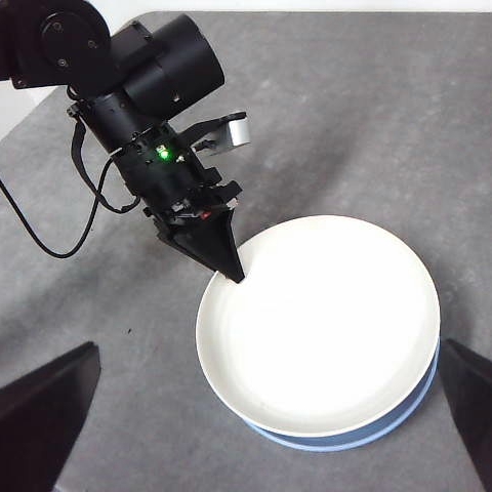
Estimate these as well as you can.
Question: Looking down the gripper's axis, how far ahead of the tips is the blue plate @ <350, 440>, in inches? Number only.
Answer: 6.6

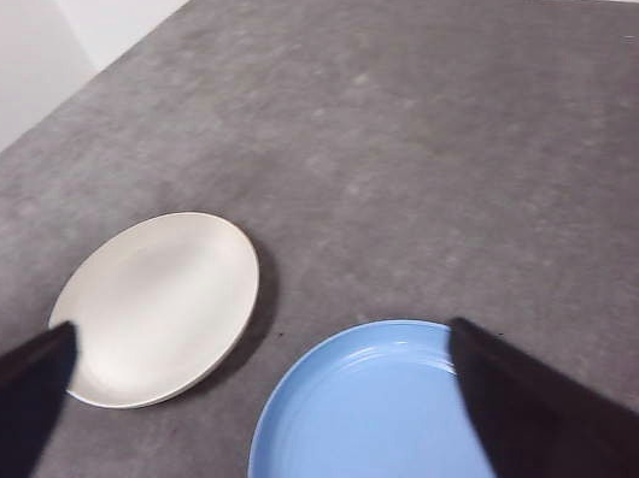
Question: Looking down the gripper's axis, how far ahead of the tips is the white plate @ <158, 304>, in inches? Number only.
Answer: 13.3

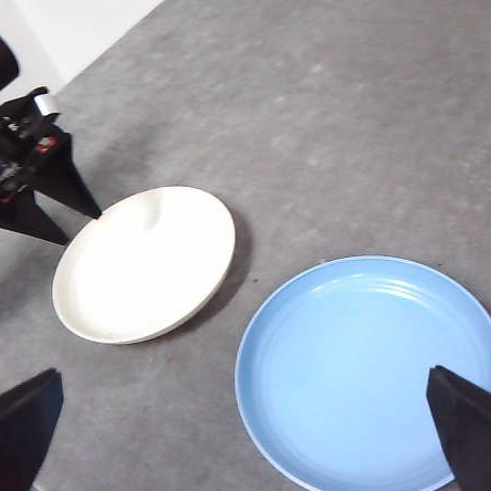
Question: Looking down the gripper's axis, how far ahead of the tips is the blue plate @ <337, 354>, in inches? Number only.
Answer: 9.8

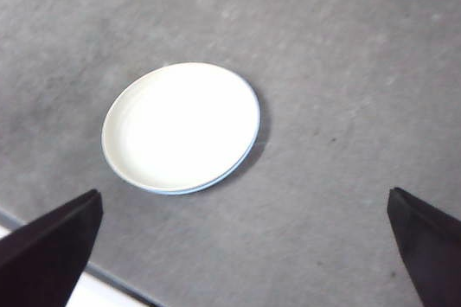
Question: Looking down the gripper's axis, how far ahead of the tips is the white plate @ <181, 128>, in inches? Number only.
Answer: 15.0

